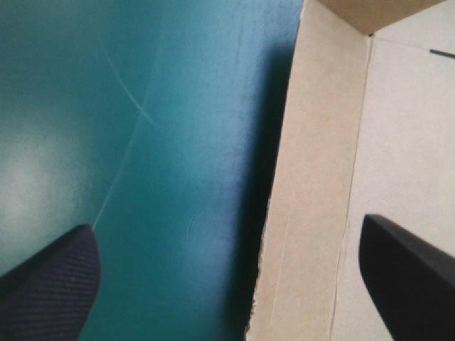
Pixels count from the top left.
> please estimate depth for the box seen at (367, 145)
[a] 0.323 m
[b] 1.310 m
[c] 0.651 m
[a]
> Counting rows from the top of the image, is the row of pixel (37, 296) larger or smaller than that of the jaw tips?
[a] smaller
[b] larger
[b]
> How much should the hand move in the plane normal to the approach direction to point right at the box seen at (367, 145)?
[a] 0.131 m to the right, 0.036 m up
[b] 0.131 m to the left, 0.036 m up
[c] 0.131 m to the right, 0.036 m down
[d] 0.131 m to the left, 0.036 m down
[c]
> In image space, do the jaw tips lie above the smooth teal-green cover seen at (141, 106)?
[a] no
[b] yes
[a]
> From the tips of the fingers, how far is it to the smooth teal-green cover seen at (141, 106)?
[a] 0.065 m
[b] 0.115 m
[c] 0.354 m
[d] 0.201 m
[d]
